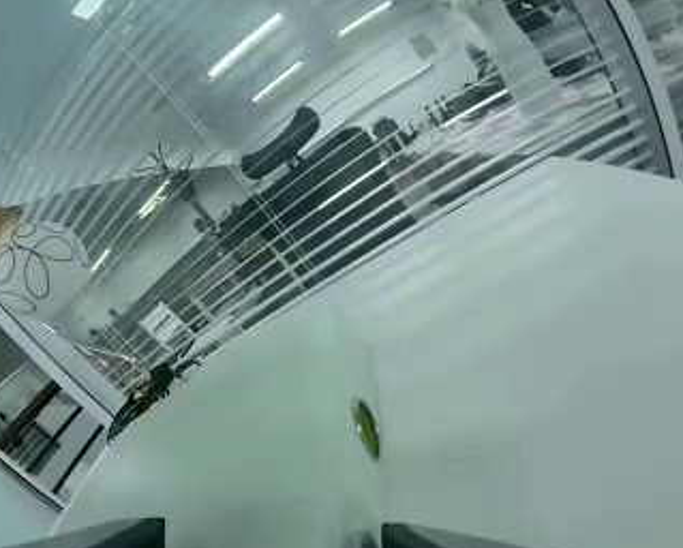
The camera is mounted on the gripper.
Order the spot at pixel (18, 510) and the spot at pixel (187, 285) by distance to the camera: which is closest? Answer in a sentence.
Of the two, the spot at pixel (18, 510) and the spot at pixel (187, 285), the one nearest the camera is the spot at pixel (187, 285).
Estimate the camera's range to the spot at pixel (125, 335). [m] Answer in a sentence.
The spot at pixel (125, 335) appears at a camera distance of 0.478m.
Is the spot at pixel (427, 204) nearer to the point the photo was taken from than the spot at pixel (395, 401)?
No
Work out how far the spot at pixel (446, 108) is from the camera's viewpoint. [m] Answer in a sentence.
Judging by eye, the spot at pixel (446, 108) is 0.381m from the camera.
